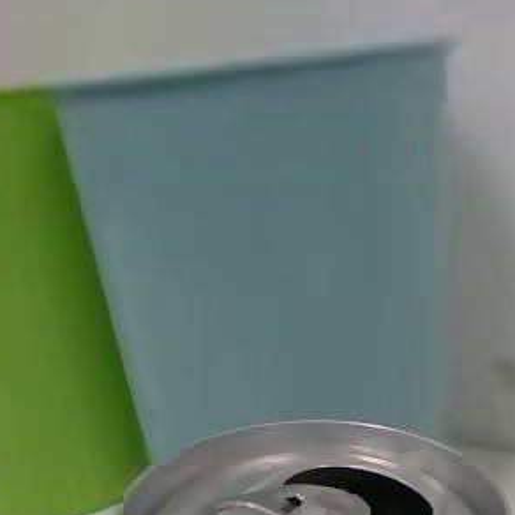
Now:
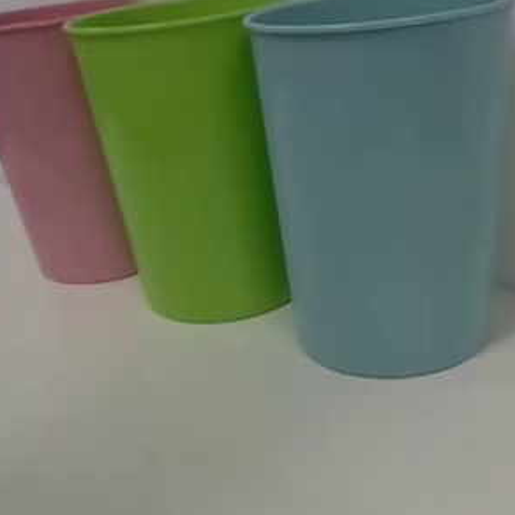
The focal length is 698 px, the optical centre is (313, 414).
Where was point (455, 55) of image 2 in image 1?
[380, 115]
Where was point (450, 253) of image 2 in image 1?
[391, 410]
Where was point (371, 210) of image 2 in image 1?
[266, 358]
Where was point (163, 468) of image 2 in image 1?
out of view
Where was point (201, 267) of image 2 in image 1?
[22, 448]
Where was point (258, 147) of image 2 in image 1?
[93, 275]
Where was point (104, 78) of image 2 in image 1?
out of view
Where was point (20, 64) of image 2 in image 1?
out of view
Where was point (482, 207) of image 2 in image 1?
[429, 340]
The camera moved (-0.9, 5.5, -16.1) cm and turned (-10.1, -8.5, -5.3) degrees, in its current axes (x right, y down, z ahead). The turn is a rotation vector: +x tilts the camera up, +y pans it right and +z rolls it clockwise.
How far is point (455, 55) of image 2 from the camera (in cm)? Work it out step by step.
Same point in image 1: (380, 115)
Lens distortion: small
With the camera's turn undone = (380, 115) rotated by (10.1, 8.5, 5.3) degrees = (537, -43)
Disparity in y = -43 - 55 = -98 px
Pixels from centre = -43 - 414 = -457 px
Depth = (focal length · move down - pixels from centre · move ahead) / disparity = (698 · 5.5 - (-457) · (-16.1)) / (-98) = (3839 - 7357.7) / (-98) = -3518.7 / (-98) = 35.9 cm
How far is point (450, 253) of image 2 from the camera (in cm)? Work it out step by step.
Same point in image 1: (391, 410)
Lens distortion: small
With the camera's turn undone = (391, 410) rotated by (10.1, 8.5, 5.3) degrees = (507, 296)
Disparity in x = 507 - 450 = 57 px
Pixels from centre = 507 - 313 = 194 px
Depth = (focal length · move right - pixels from centre · move ahead) / disparity = (698 · (-0.9) - 194 · (-16.1)) / 57 = (-628.2 - (-3123.4)) / 57 = 2495.2 / 57 = 43.8 cm
